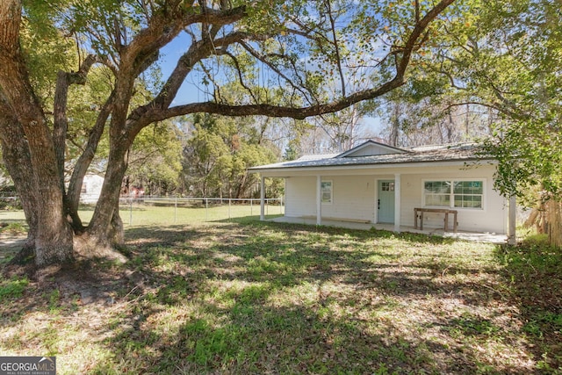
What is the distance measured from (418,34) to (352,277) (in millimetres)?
4308

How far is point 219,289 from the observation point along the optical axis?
14.7 ft

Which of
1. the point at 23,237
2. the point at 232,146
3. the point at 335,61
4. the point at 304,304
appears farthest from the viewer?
the point at 232,146

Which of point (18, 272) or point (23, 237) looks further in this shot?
point (23, 237)

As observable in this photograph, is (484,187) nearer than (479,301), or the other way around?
(479,301)

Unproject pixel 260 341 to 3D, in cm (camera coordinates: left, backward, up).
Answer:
(23, -306, -170)

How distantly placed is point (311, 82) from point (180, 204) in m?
22.7

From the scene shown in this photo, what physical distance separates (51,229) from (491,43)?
12.0 m

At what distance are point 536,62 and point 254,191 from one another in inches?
1027

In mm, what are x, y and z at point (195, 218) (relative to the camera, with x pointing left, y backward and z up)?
(4707, -15242, -1690)

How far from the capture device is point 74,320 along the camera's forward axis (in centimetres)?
337

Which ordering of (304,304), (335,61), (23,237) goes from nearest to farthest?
(304,304)
(335,61)
(23,237)

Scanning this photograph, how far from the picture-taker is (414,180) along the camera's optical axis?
11133 mm

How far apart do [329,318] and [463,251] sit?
5.33 metres

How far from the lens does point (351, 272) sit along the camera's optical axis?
5504 mm

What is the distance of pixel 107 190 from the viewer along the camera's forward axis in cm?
521

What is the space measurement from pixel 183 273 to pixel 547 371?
503 cm

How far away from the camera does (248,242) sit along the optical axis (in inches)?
322

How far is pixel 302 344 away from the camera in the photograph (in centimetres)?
303

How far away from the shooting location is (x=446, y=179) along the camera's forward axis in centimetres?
1039

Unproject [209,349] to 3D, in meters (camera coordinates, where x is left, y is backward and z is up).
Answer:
(0.75, -2.90, -1.69)

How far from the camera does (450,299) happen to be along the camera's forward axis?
167 inches

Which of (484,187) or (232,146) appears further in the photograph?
(232,146)
